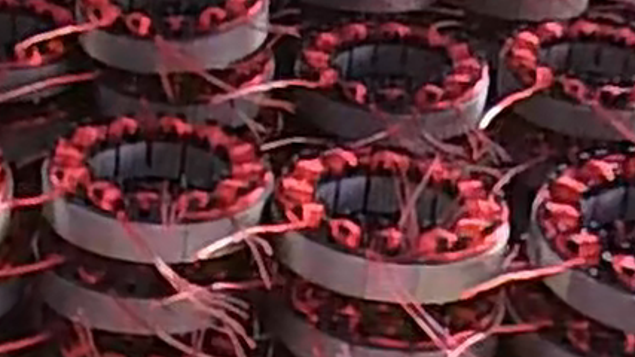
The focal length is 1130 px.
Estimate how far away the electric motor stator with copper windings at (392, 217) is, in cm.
43.1
